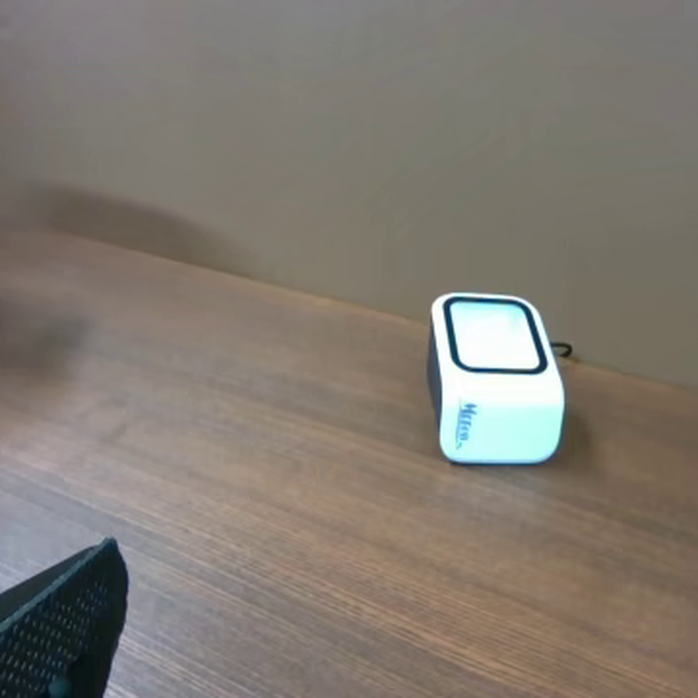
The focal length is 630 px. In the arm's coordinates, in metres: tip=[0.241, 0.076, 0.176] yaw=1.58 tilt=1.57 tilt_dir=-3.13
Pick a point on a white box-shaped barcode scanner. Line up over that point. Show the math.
White box-shaped barcode scanner: pixel (495, 379)
Where the gripper would land: below the image
Gap right in the image ~ 0.059 m
Gap up in the image ~ 0.325 m
Image right, in the arm's axes = (cos(yaw), sin(yaw)) = (cos(1.58), sin(1.58)) = (-0.009, 1.000)
Image up, in the arm's axes = (-sin(yaw), cos(yaw)) = (-1.000, -0.009)
Move = gap right * image right + gap up * image up = 0.059 * (-0.009, 1.000) + 0.325 * (-1.000, -0.009) = (-0.326, 0.056) m
New position = tip + move = (0.241, 0.076) + (-0.326, 0.056) = (-0.085, 0.132) m
Distance to move = sqrt((-0.326)**2 + 0.056**2) = 0.331 m
Lined up to begin with (within 0.02 m)? 0.331 >= 0.02, so no
